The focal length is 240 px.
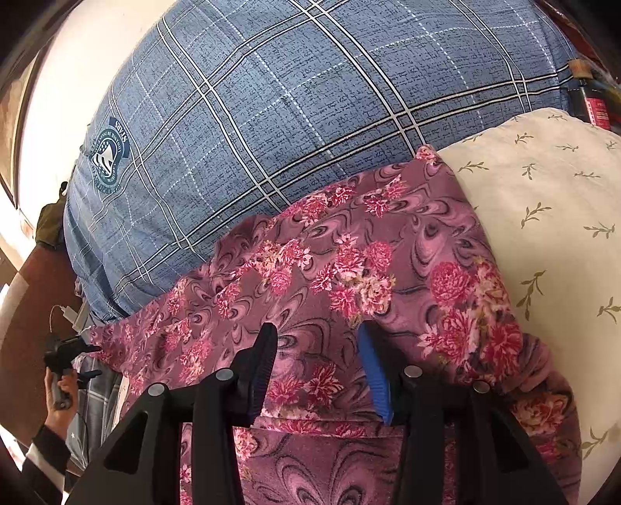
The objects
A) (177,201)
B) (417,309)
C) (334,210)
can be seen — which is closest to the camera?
(417,309)

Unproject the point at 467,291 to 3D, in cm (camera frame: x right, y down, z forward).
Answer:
(6.5, 1.1, 8.6)

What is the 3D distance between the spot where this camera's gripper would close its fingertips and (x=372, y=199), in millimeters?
107

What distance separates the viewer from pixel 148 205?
28.4cm

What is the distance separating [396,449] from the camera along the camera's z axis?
0.07 metres

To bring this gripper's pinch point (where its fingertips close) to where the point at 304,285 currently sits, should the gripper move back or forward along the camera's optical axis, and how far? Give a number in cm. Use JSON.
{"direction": "forward", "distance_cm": 3.5}

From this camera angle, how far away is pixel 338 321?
126 millimetres

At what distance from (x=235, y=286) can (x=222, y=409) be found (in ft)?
0.54

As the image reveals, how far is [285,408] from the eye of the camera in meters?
0.11

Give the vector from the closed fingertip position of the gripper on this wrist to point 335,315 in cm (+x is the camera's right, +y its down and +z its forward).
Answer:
(1.1, -0.9, 0.1)

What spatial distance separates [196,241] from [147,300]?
217 millimetres

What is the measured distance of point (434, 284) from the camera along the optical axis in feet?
0.33

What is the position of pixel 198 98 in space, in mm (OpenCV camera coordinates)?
(-134, -193, 204)

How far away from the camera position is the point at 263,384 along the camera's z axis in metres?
0.09

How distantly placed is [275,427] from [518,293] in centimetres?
13.6

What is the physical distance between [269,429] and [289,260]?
12.6 cm

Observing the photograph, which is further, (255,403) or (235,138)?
(235,138)

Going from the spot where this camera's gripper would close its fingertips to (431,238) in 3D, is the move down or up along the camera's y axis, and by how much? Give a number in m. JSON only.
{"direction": "up", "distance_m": 0.050}

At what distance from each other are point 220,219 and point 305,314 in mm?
184

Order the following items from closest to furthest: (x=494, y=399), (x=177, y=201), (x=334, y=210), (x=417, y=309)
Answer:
(x=494, y=399), (x=417, y=309), (x=334, y=210), (x=177, y=201)

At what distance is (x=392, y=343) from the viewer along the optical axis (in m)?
0.09

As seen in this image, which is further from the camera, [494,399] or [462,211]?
[462,211]

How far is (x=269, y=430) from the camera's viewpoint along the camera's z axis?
0.10 meters

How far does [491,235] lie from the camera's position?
0.11 metres

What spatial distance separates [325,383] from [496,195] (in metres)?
0.15

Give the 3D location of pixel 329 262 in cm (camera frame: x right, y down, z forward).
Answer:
(1.0, -0.1, 16.1)

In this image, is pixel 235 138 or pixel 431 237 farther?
pixel 235 138
